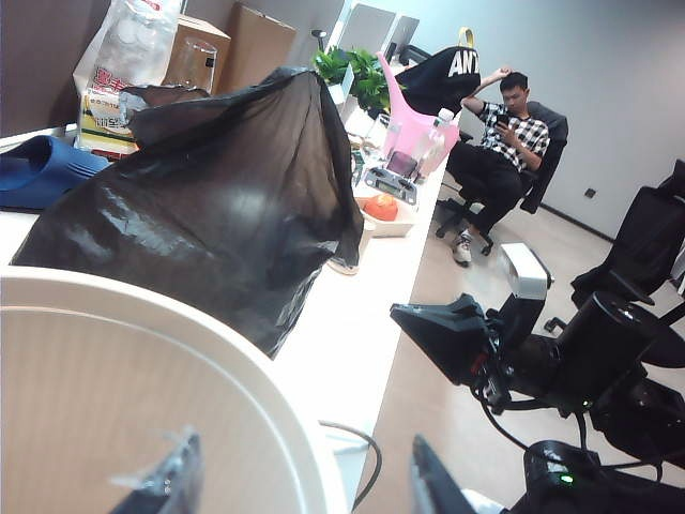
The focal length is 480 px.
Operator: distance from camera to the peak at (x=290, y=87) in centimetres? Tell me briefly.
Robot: Roughly 35.4 centimetres from the viewpoint.
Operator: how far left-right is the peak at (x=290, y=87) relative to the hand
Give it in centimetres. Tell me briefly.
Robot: Around 3.8 centimetres left.
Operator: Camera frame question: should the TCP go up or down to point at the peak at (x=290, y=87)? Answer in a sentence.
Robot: Move up in the image.
